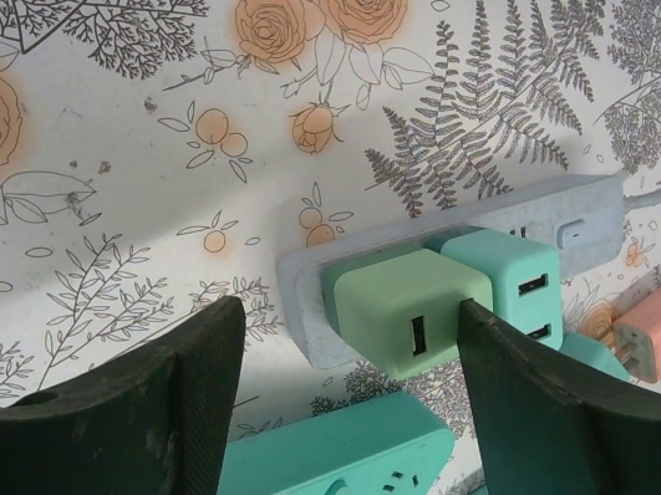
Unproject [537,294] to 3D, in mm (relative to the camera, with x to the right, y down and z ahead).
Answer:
(68, 15, 158)

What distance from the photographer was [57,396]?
0.076 metres

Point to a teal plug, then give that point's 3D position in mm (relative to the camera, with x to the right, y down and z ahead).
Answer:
(510, 286), at (57, 12, 152)

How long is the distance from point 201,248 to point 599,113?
0.711 feet

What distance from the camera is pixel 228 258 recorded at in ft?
0.619

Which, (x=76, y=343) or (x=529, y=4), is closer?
(x=76, y=343)

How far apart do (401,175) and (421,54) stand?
0.052 m

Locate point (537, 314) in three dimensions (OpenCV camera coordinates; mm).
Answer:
(69, 22, 160)

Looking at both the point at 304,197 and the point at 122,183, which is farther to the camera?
the point at 304,197

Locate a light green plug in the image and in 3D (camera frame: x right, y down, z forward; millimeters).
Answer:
(380, 316), at (14, 19, 136)

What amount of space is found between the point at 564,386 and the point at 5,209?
6.50 inches

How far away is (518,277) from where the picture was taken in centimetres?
15.3

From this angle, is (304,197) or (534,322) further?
(304,197)

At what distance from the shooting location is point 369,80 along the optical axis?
0.648 ft

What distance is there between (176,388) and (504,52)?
20.5 centimetres

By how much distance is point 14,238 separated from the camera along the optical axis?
15.9 centimetres

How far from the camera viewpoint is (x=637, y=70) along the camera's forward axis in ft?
0.853

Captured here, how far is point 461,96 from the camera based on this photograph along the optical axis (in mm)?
217

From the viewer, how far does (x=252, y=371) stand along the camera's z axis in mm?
203
